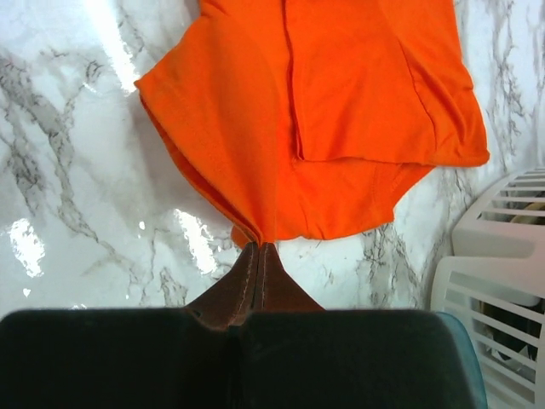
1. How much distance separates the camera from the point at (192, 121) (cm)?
21.2
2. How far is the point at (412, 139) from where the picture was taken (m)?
0.338
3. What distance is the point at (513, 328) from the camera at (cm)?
31.8
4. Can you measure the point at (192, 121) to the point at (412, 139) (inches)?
9.1
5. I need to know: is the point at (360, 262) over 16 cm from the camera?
yes
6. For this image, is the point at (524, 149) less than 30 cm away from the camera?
no
